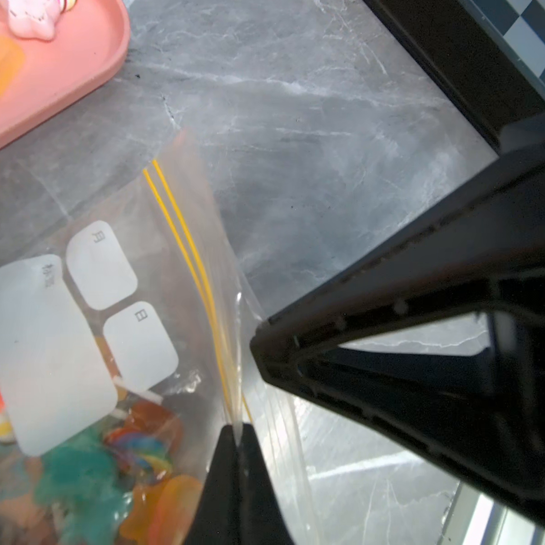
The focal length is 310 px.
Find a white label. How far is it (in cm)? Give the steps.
Pixel: (53, 377)
Edge pixels: (12, 262), (73, 434)
Span in the image = sqrt((73 - 12)^2 + (434 - 262)^2) = 182 px
Actual span ≈ 6.5 cm
Depth = focal length * actual span / span in the image = 310 * 6.5 / 182 = 11.1 cm
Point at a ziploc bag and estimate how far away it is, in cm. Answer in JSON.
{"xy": [29, 418], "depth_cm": 10.0}
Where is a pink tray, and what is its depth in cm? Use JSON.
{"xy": [71, 65], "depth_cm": 14.5}
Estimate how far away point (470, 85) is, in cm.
22.1
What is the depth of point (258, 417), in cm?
13.6
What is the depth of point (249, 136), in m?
0.170
